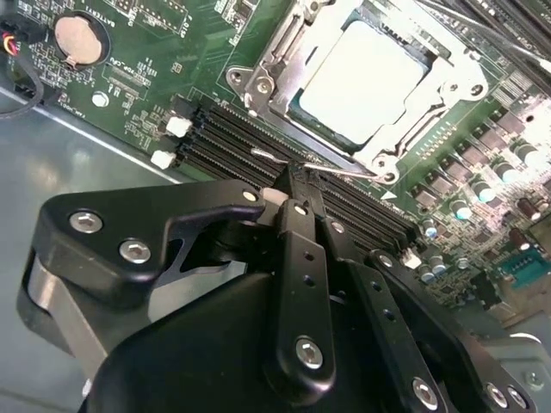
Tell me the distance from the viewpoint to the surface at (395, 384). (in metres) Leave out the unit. 0.064
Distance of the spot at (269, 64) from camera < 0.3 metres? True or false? true
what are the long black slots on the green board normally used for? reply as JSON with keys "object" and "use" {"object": "memory slots", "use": "holding RAM modules"}
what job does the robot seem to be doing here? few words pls working a CPU socket lever
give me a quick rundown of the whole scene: A black multi-link gripper reaches in over a green computer motherboard. The board has a CPU socket with a shiny metal frame, a bank of black memory slots, a round coin-type battery and lots of small components. A grey metal surface shows at the left.
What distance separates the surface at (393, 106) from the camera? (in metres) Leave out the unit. 0.154
